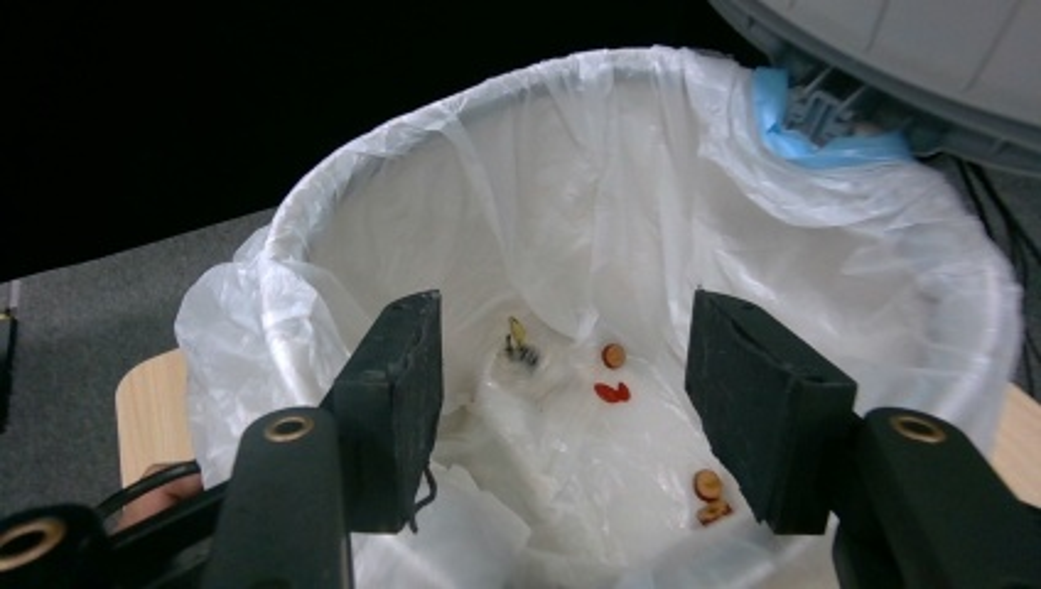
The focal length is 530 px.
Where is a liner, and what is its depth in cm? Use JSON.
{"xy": [590, 185], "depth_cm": 26.7}
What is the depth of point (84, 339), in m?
1.155
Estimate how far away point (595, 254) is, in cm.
30.5
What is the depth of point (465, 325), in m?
0.307
